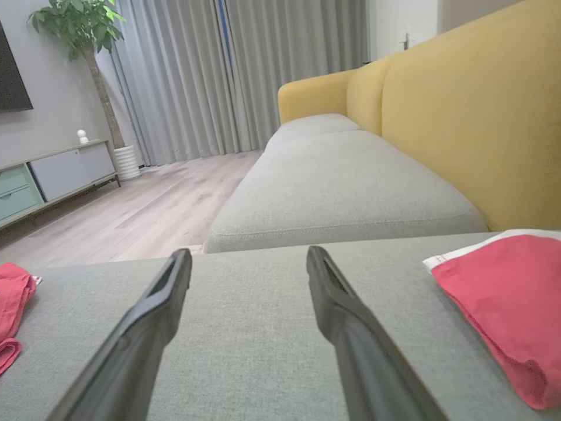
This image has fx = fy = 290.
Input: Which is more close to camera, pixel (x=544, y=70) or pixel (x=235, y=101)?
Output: Pixel (x=544, y=70)
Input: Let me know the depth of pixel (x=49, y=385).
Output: Approximately 0.22 metres
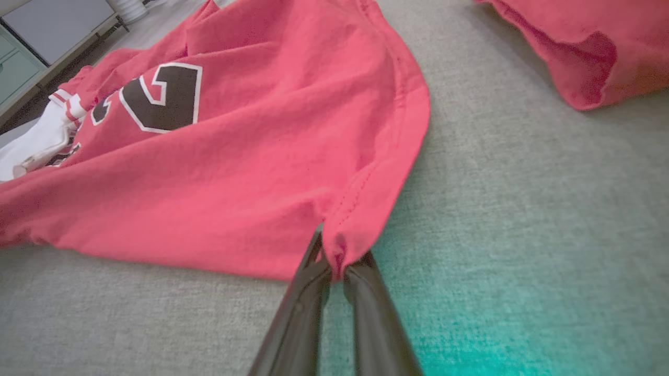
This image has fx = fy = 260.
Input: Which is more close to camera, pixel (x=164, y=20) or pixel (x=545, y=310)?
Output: Pixel (x=545, y=310)
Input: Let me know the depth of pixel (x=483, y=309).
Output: Approximately 0.08 metres
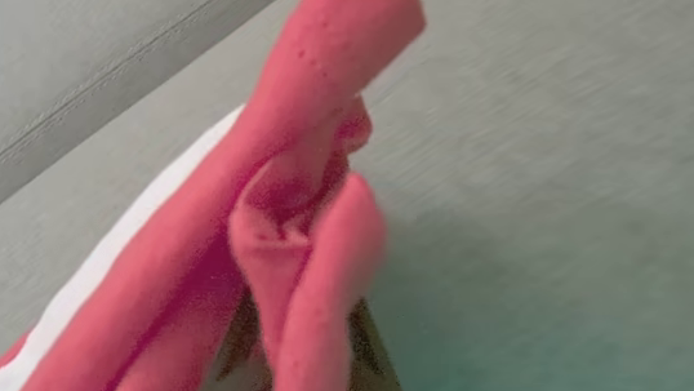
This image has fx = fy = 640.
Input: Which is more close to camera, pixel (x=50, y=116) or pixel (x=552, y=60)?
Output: Pixel (x=552, y=60)
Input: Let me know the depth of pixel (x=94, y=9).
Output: Approximately 0.45 metres
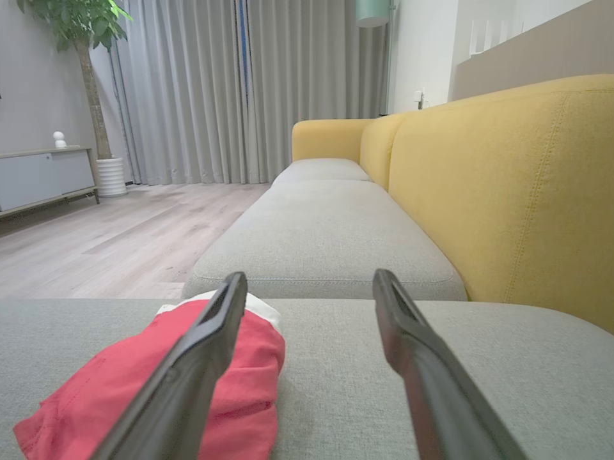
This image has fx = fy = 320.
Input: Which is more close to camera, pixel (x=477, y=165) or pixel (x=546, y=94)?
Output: Pixel (x=546, y=94)
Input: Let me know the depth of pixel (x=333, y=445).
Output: Approximately 0.21 metres
